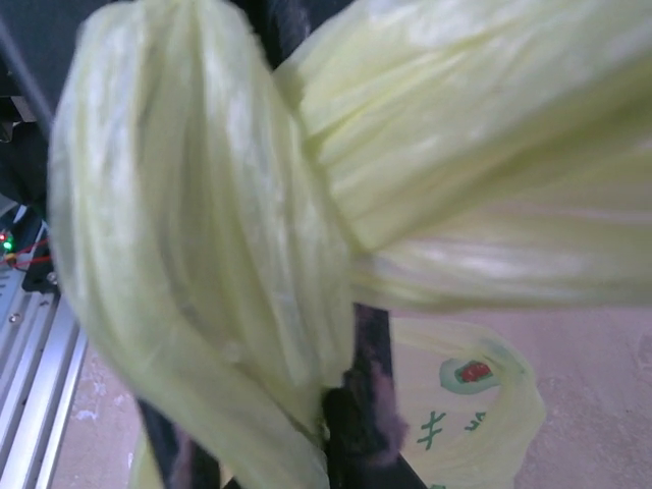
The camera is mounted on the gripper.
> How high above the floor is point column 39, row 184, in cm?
9.2
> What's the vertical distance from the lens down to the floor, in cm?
36.3
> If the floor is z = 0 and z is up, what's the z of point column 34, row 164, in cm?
11.4
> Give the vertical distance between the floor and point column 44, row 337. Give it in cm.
0.0
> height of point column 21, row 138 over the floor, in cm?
13.5
